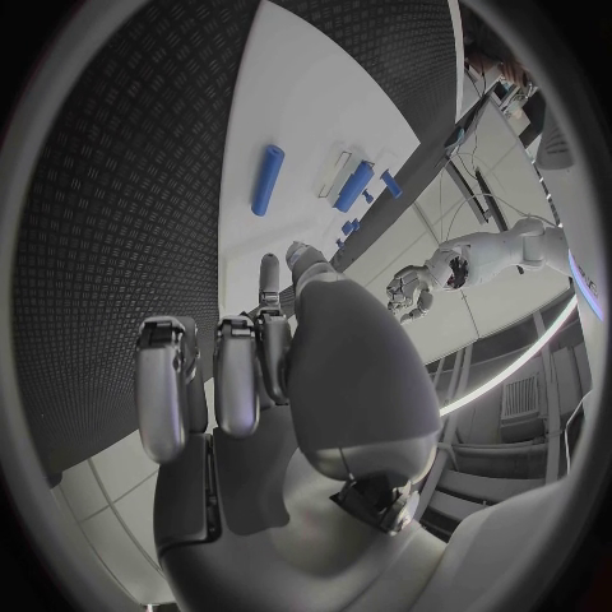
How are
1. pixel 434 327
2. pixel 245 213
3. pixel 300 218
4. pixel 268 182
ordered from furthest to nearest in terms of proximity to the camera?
pixel 434 327, pixel 300 218, pixel 245 213, pixel 268 182

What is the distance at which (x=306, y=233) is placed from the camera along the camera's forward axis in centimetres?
26.7

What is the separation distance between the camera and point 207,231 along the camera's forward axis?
13.6cm

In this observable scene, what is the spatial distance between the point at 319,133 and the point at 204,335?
1.048 ft

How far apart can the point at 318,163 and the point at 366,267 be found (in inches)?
63.79

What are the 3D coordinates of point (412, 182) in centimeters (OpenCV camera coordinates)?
(44.9, -39.5, 53.2)

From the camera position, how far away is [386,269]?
151.8cm

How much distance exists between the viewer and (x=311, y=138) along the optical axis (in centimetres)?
12.1

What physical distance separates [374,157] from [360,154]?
2.42 inches

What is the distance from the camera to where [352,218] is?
1.164ft

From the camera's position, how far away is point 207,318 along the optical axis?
0.26m

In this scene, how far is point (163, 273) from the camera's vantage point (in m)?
0.13

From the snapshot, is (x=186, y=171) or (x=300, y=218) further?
(x=300, y=218)

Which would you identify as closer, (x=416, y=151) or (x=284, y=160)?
(x=284, y=160)

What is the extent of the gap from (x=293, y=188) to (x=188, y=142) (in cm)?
11.2

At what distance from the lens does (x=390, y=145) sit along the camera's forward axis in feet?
0.65

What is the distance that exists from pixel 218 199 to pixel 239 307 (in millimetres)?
221

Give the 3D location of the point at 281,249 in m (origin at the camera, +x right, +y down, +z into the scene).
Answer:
(-0.029, -0.067, 0.248)

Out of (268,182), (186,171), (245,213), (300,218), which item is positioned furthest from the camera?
(300,218)

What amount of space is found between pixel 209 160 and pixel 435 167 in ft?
3.44

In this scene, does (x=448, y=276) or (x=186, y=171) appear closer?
(x=186, y=171)

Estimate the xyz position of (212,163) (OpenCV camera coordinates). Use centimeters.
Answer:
(-6.0, -7.8, 9.2)

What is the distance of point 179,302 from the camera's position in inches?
6.89
